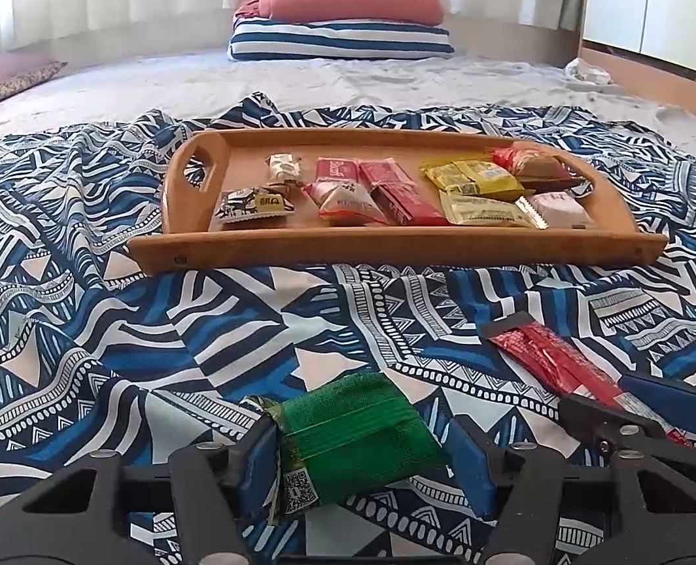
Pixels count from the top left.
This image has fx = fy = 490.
Range to the spot at (656, 88)?
116.5 cm.

Estimate the camera's range to the spot at (609, 27).
130.7 cm.

How far is the spot at (196, 98) from the spot at (609, 27)?
136.8 cm.

How far off is the spot at (124, 186) from whoever took this picture?
36.9 cm.

What's the 3D distance the spot at (656, 88) to the spot at (124, 186)?
144.9 cm.

Could you estimate how far the spot at (642, 72) is from the camera?
121.1 cm.

depth from camera for the spot at (656, 313)
26.3 cm.

What depth would a depth sensor at the camera report for the spot at (297, 526)?
14.3 cm.

